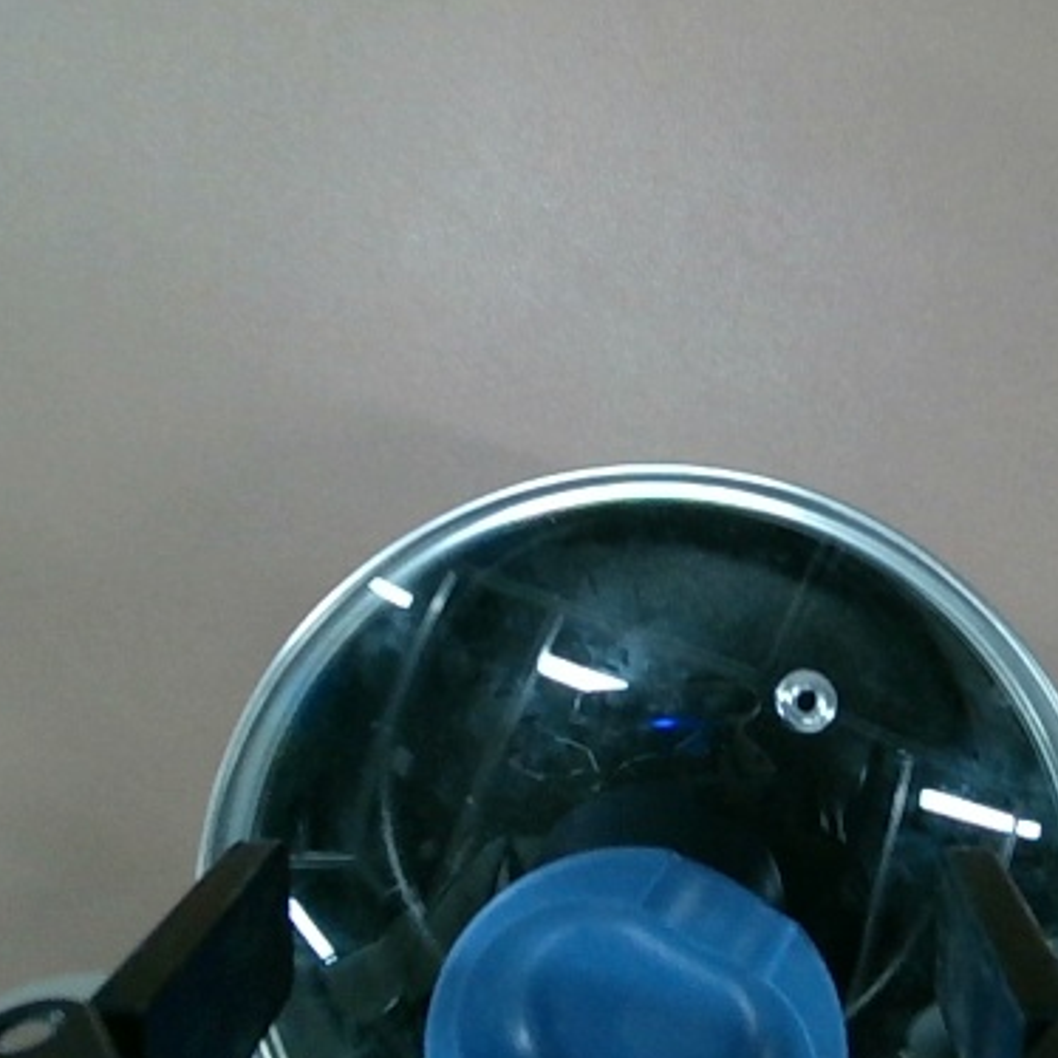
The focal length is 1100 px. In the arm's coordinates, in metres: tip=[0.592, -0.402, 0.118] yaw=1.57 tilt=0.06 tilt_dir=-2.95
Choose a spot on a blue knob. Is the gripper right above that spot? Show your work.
Blue knob: pixel (640, 1005)
Going straight down, the gripper lands at: (618, 868)
Gap right in the picture ~ 0.003 m
Gap up in the picture ~ -0.019 m
Picture right, in the arm's axes = (cos(yaw), sin(yaw)) = (cos(1.57), sin(1.57)) = (0.001, 1.000)
Picture up, in the arm's axes = (-sin(yaw), cos(yaw)) = (-1.000, 0.001)
Move = gap right * picture right + gap up * picture up = 0.003 * (0.001, 1.000) + (-0.019) * (-1.000, 0.001) = (0.019, 0.003) m
Target = tip + move = (0.592, -0.402) + (0.019, 0.003) = (0.611, -0.399) m
Length of the move = sqrt(0.019**2 + 0.003**2) = 0.019 m
Lined up (within 0.02 m)? 0.019 < 0.02, so yes
